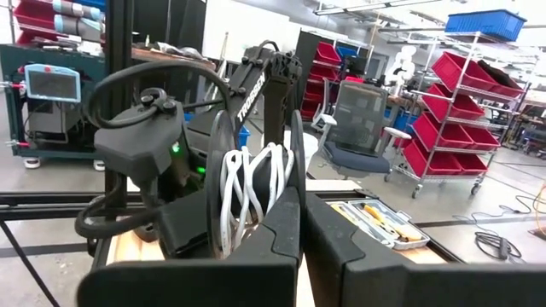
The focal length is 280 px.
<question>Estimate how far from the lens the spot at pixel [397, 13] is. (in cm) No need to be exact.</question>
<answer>about 530 cm</answer>
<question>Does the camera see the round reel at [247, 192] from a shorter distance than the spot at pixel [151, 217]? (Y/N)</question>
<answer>Y</answer>
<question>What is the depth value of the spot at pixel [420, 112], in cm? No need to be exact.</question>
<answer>about 341 cm</answer>
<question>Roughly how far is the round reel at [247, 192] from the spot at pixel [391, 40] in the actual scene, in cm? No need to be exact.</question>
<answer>about 624 cm</answer>
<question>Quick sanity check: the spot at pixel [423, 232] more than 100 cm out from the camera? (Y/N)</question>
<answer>N</answer>
